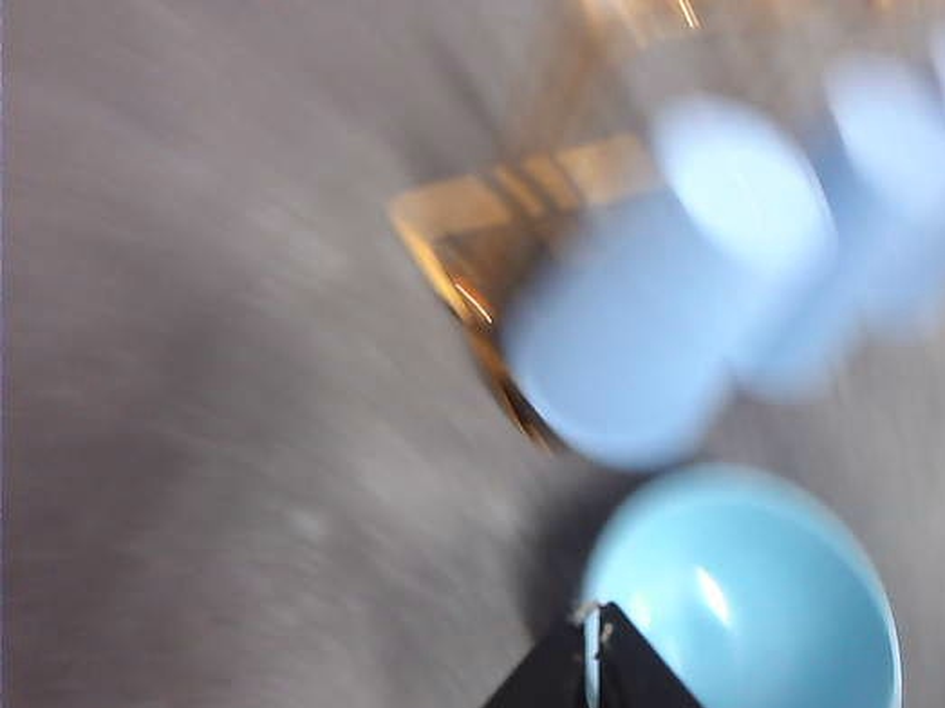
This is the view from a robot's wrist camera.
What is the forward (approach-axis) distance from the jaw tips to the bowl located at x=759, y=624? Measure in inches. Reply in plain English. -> The forward distance from the fingertips along the approach axis to the bowl located at x=759, y=624 is 7 inches.
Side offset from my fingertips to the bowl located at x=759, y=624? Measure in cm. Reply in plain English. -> Taken left-right from the claw, the bowl located at x=759, y=624 is located 7 centimetres right.
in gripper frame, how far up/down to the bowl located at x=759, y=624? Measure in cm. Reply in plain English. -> The gripper's vertical error to the bowl located at x=759, y=624, expressed in its own frame, is 12 centimetres down.
